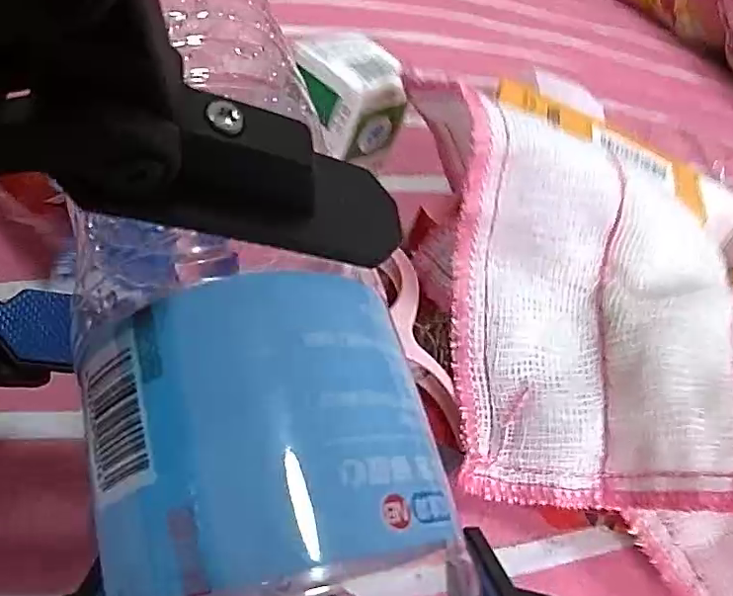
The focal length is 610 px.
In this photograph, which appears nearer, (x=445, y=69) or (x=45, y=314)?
(x=45, y=314)

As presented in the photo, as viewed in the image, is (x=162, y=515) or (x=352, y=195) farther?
(x=352, y=195)

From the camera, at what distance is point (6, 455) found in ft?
0.569

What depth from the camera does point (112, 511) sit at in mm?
82

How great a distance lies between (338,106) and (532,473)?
0.170m

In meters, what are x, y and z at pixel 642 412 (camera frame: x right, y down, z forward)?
(0.089, 0.033, 0.179)

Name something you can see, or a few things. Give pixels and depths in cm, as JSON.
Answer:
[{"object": "white cloth", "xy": [601, 354], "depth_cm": 19.8}]

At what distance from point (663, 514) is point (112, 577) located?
0.181m

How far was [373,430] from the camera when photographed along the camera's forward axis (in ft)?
0.288

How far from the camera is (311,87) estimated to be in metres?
0.261

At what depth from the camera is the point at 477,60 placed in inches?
18.30

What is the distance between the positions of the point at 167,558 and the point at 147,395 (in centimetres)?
2.4

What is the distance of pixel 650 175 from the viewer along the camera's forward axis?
210 mm

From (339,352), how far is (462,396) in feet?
0.391

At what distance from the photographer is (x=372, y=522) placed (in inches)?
3.13

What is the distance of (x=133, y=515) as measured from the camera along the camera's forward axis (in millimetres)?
79

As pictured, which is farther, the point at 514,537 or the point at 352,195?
the point at 514,537

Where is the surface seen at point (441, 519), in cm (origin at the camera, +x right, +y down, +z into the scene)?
(1.2, 3.3, 8.7)
